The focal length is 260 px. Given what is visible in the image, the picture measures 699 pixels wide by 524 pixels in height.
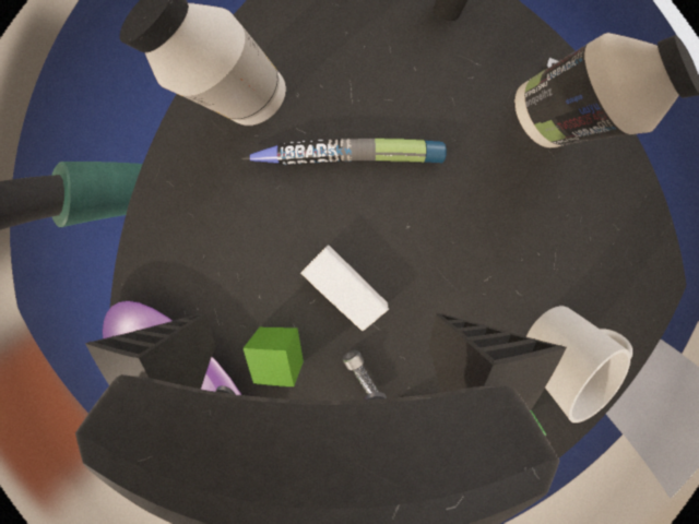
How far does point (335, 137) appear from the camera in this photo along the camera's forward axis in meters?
0.169

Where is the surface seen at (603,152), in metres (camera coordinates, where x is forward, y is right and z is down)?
(0.147, 0.248, -0.107)

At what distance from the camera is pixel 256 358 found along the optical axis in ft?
0.585

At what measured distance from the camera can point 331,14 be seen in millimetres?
141

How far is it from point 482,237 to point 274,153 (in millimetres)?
164

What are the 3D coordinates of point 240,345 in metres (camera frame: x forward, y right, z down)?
(0.218, -0.101, 0.078)

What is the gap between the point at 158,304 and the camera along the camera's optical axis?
0.215 metres

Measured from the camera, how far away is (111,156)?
1.029 m

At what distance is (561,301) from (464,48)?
241mm

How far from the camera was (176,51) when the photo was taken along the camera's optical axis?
0.216 feet

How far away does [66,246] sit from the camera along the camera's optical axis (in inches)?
48.24

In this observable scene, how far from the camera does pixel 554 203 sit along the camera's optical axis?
0.547 feet

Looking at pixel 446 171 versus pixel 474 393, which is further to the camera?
pixel 446 171

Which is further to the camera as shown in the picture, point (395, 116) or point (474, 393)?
point (395, 116)

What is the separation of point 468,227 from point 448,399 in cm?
16.2

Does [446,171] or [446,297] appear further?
[446,297]

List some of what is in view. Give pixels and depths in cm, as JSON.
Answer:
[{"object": "bolt", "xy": [359, 370], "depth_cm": 20.1}, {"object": "block", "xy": [345, 288], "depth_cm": 18.1}, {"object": "bottle", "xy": [205, 58], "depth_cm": 7.7}, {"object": "mug", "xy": [582, 361], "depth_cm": 12.3}, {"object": "marker", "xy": [353, 151], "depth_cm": 15.7}]

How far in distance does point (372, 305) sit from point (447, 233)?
76 millimetres
